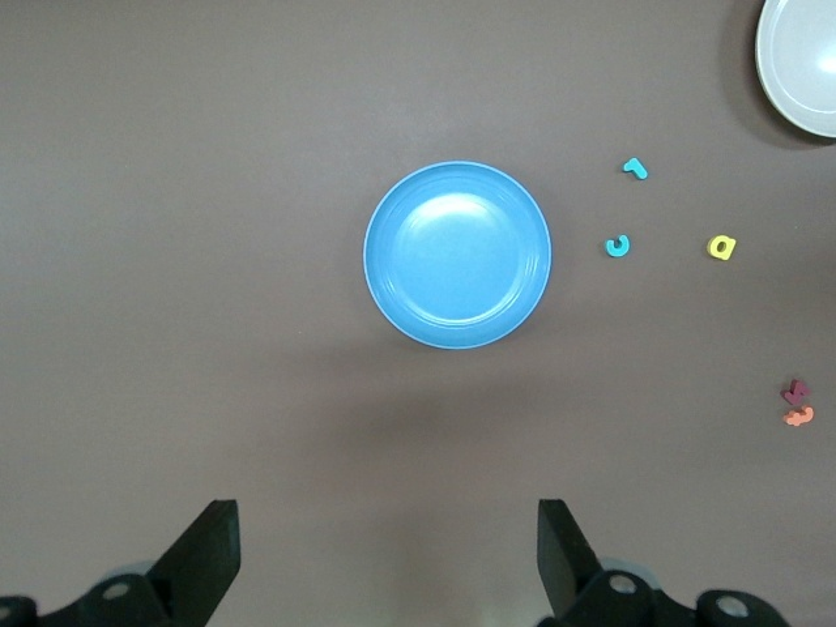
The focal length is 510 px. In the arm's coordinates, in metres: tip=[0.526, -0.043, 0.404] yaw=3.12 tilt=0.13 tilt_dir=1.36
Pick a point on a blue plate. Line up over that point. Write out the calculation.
Blue plate: at (457, 256)
Where the gripper would land: (421, 296)
Gap right in the picture ~ 0.039 m
Gap up in the picture ~ 0.042 m
Picture right, in the arm's axes = (cos(yaw), sin(yaw)) = (cos(3.12), sin(3.12)) = (-1.000, 0.022)
Picture up, in the arm's axes = (-sin(yaw), cos(yaw)) = (-0.022, -1.000)
Move = gap right * picture right + gap up * picture up = 0.039 * (-1.000, 0.022) + 0.042 * (-0.022, -1.000) = (-0.040, -0.041) m
New position = tip + move = (0.526, -0.043) + (-0.040, -0.041) = (0.486, -0.084) m
Distance to move = sqrt((-0.040)**2 + (-0.041)**2) = 0.057 m
Lined up to begin with (within 0.02 m)? 0.057 >= 0.02, so no
